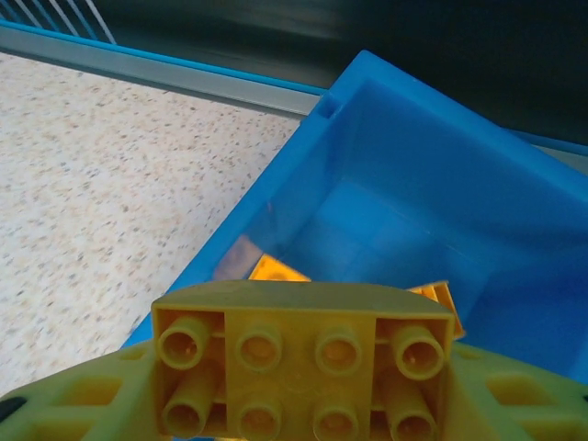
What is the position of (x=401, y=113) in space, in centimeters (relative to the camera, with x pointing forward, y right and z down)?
(17.4, 5.1, -5.4)

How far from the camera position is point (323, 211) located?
26.0 centimetres

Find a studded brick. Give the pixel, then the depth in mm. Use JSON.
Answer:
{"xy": [304, 358], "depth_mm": 74}

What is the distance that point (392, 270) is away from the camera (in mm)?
249

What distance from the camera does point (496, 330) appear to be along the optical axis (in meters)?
0.200

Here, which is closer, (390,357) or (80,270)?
(390,357)

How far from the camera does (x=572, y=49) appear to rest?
22.5 centimetres

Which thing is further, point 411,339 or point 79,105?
point 79,105

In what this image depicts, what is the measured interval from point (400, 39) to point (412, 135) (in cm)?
11.1

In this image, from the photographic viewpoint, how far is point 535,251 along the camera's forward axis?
18.8 cm

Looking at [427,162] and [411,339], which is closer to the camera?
[411,339]

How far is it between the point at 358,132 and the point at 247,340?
15.8 cm

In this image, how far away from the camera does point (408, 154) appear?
194mm

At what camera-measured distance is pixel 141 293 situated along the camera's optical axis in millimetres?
249

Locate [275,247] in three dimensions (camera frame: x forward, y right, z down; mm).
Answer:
(217, -12, 14)

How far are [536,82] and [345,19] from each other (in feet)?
0.469

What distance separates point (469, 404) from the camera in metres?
0.065

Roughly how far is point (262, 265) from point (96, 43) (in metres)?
0.272
